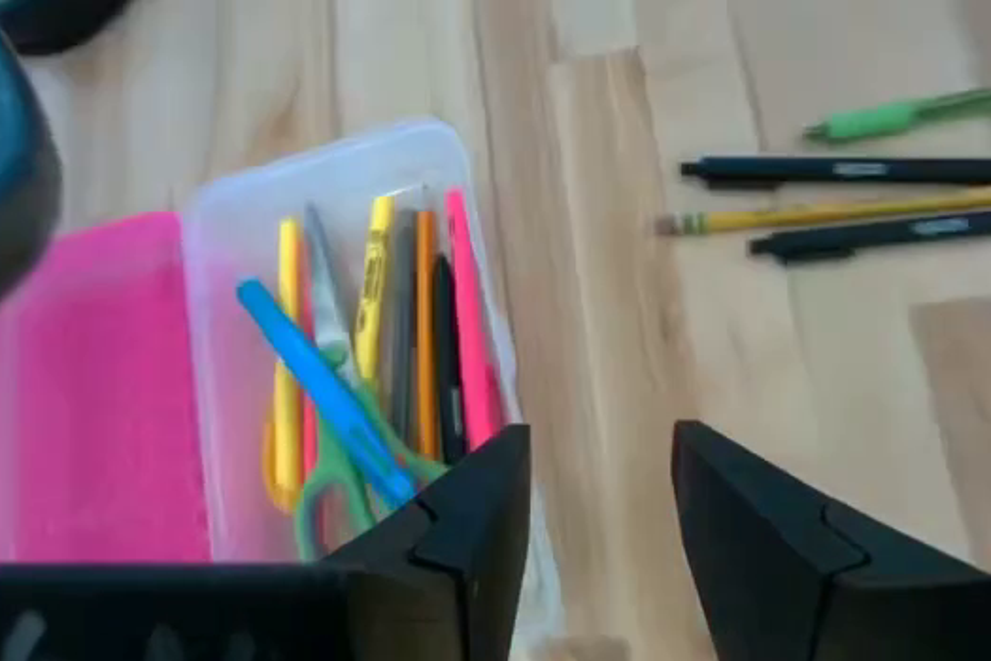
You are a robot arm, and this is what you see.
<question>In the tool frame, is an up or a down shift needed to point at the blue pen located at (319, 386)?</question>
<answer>Down</answer>
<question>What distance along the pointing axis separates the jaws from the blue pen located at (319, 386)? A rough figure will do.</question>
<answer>~13cm</answer>
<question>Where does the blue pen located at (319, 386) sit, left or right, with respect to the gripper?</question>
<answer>Left</answer>
